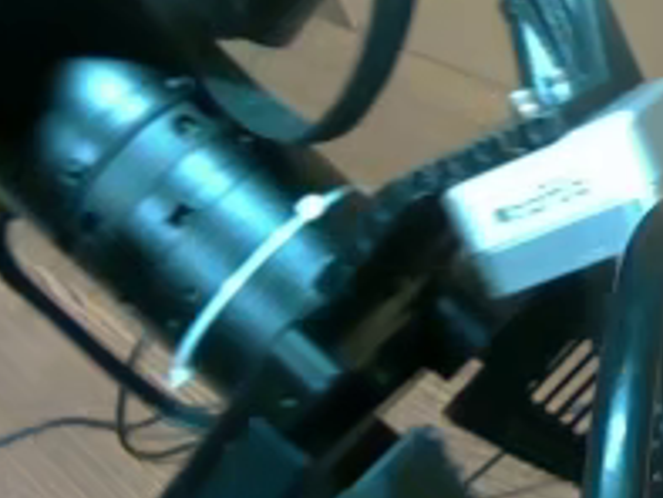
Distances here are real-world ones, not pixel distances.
Straight-line distance, the spot at pixel <482, 79> to the spot at pixel <233, 85>: 803 mm.
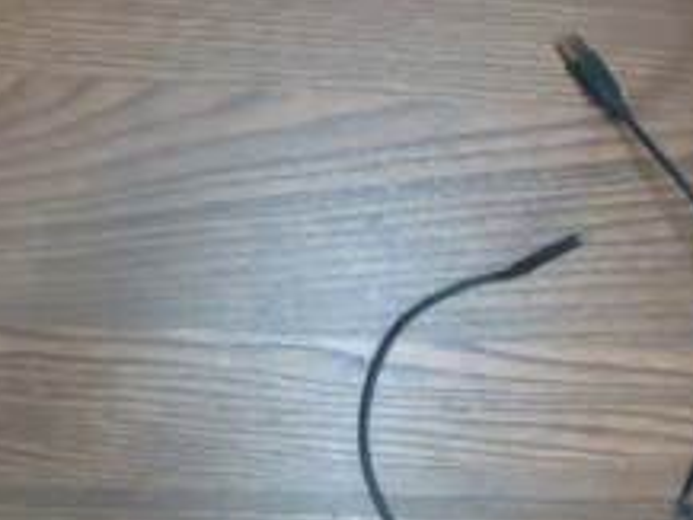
Straight-line distance, the spot at pixel <148, 122> to the spot at pixel <65, 314>: 100 mm.
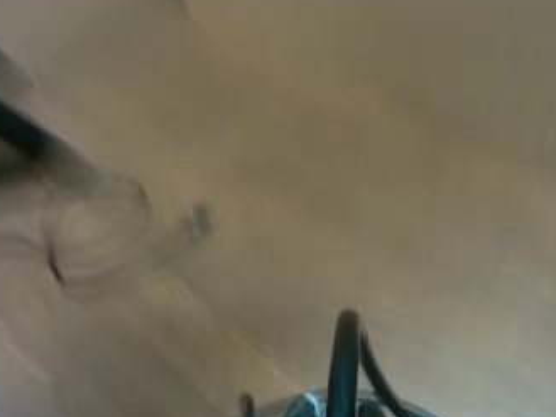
Straight-line distance, the spot at pixel <68, 416> to the spot at pixel <266, 303>: 231 mm.
